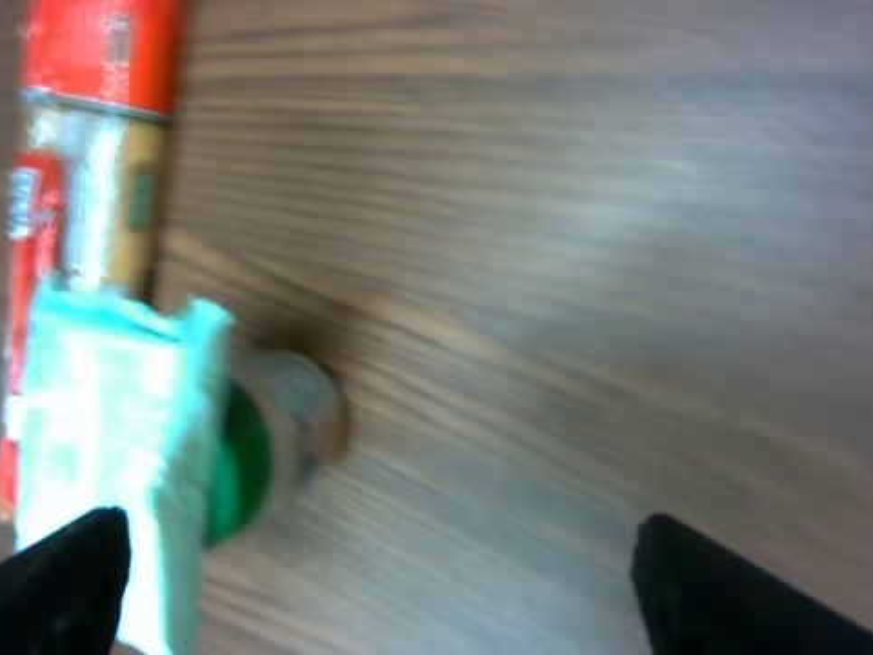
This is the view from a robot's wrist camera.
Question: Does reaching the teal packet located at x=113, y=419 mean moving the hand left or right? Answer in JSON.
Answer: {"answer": "left"}

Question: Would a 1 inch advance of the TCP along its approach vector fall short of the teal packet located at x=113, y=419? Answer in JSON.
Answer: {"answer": true}

